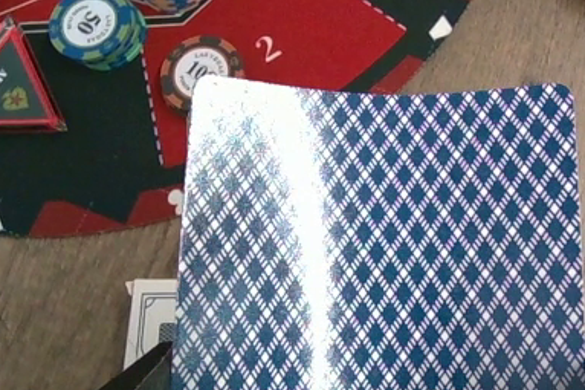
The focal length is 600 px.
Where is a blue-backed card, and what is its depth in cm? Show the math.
Position in the image: (379, 245)
Edge pixels: (179, 298), (582, 298)
Size in pixels = 582 - 179 = 403 px
Real size: about 5.6 cm
Distance = focal length * real size / size in pixels = 600 * 5.6 / 403 = 8.3 cm
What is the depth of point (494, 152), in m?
0.088
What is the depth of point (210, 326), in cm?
8.2
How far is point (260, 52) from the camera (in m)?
0.303
